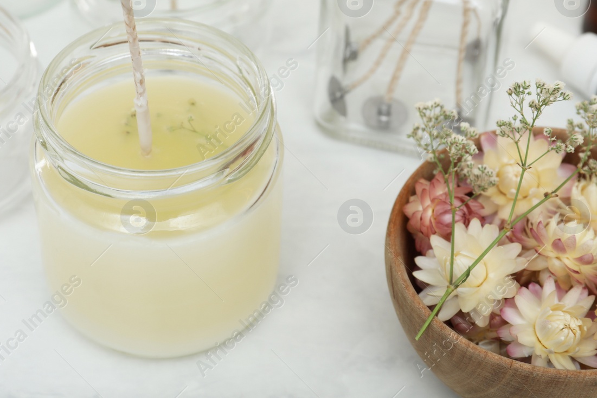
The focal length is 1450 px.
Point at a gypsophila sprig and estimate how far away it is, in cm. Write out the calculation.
Location: (454, 161)
Edges: (435, 98), (450, 291)
Apparent size = √((450 − 435)² + (291 − 98)²) = 194 px
Actual size ≈ 5.9 cm
Distance from the camera = focal length × actual size ÷ apparent size = 1450 × 5.9 ÷ 194 = 44.1 cm
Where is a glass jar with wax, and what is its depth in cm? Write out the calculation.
Location: (163, 201)
Edges: (150, 19), (166, 354)
Apparent size = √((166 − 150)² + (354 − 19)²) = 335 px
Actual size ≈ 10.3 cm
Distance from the camera = focal length × actual size ÷ apparent size = 1450 × 10.3 ÷ 335 = 44.6 cm
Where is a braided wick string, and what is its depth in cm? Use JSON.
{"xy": [131, 42], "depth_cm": 41.5}
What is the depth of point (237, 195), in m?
0.43
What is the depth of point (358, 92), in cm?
53.5
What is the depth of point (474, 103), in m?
0.53
